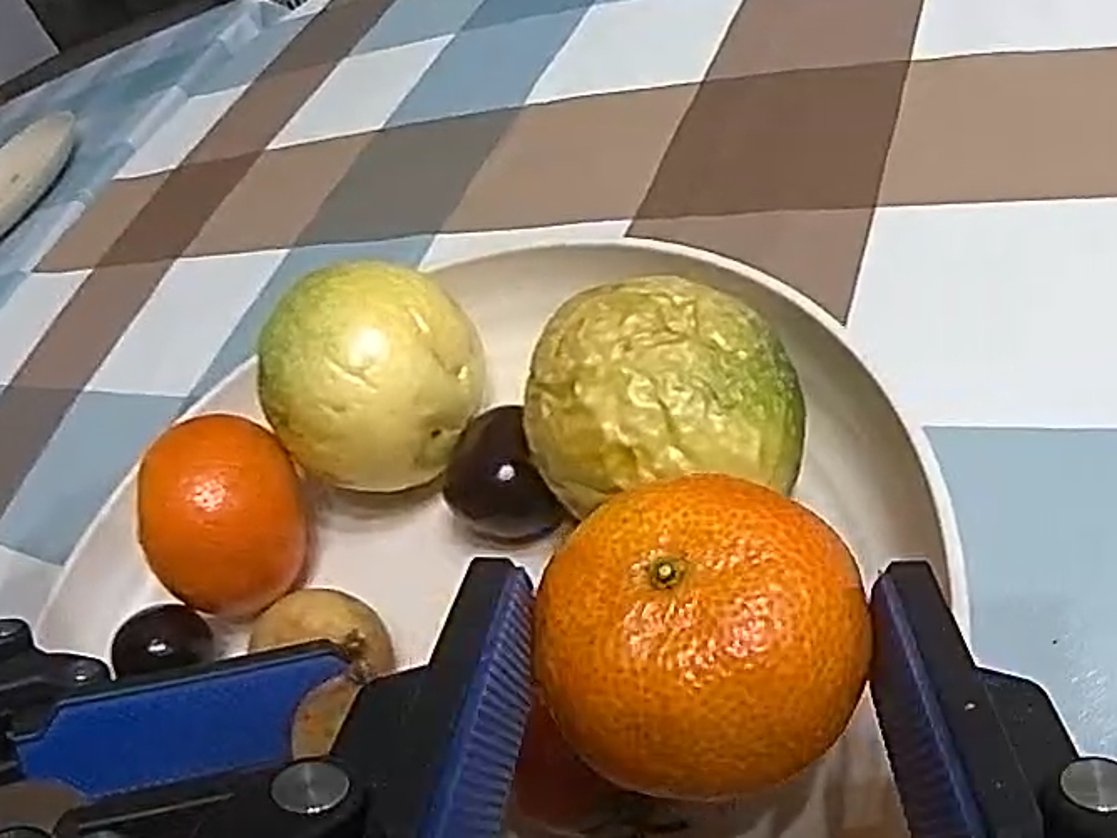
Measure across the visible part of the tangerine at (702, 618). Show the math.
True span ≈ 3.9 cm
Endpoints: (702, 475), (702, 800)
Span in the image = 800 − 475 = 325 px
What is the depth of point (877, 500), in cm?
16.5
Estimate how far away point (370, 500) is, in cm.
22.2
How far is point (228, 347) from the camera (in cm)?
29.8
